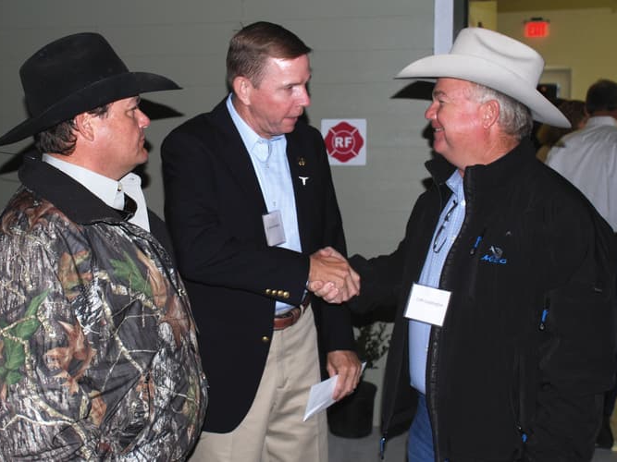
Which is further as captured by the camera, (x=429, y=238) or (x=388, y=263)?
(x=388, y=263)

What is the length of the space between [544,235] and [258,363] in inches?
41.2

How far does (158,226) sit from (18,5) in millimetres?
3172

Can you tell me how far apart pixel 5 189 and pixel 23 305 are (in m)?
3.51

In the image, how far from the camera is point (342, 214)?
4.29m

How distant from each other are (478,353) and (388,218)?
239cm

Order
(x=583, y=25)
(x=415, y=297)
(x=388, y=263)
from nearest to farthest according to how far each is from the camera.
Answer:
(x=415, y=297)
(x=388, y=263)
(x=583, y=25)

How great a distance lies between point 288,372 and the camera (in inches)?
95.3

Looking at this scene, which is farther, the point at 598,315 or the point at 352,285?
the point at 352,285

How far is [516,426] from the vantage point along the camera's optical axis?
1.87 metres

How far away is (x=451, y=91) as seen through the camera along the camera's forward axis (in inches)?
83.6

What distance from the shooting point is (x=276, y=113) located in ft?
7.65

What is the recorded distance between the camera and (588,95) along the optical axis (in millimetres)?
4662

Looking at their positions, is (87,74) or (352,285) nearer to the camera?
(87,74)

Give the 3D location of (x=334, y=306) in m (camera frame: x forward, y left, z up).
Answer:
(2.63, -0.10, -0.30)

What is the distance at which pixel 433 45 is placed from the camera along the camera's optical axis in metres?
4.02

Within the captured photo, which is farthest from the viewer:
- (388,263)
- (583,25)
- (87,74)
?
(583,25)

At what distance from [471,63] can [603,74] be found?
11662 millimetres

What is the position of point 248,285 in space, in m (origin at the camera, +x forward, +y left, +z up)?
(2.21, 0.20, -0.18)

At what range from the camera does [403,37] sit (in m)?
4.06

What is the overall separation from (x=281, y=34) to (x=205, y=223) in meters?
0.71

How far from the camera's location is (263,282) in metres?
2.20

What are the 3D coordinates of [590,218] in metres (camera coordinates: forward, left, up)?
(1.84, -0.78, 0.03)
